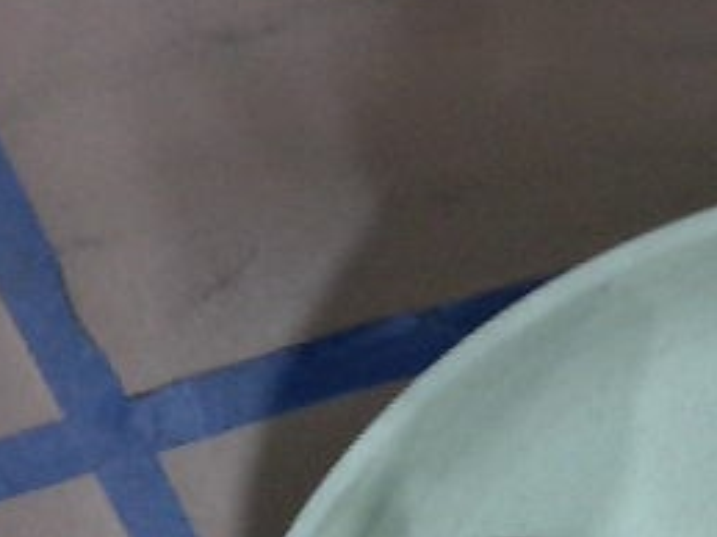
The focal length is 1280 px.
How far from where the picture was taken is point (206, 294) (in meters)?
0.184

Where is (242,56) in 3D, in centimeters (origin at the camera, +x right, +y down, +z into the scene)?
(-1.5, -2.7, 17.1)

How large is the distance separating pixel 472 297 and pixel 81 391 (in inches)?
2.31

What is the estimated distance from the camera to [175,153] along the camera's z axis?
0.578 ft

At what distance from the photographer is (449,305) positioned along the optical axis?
0.184 m

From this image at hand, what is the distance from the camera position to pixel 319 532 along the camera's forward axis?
0.170 metres

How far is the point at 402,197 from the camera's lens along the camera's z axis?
17.8 cm

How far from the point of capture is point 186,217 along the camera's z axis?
7.07 inches

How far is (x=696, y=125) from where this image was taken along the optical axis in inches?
6.81

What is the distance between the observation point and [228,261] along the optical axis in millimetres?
182

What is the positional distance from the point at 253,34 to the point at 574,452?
7.7 centimetres

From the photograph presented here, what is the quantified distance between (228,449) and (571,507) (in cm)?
5.3

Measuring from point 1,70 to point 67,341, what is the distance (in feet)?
0.130

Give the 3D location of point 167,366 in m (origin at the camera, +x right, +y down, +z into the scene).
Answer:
(-0.028, 0.014, 0.189)

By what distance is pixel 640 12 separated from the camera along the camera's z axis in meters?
0.167

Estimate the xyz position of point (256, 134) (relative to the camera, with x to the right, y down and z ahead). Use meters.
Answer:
(-0.013, -0.018, 0.175)

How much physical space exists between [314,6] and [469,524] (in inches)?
3.17
